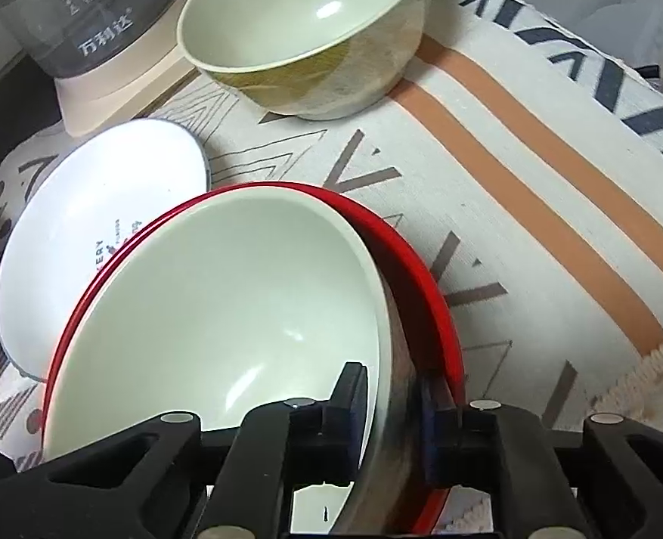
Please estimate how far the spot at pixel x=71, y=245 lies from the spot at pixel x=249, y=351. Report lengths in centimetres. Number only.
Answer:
21.1
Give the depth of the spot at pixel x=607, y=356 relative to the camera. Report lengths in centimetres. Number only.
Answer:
21.1
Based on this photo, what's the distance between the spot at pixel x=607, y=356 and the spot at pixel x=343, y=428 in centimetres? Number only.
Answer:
15.7
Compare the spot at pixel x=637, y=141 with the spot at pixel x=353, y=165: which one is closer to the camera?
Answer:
spot at pixel x=637, y=141
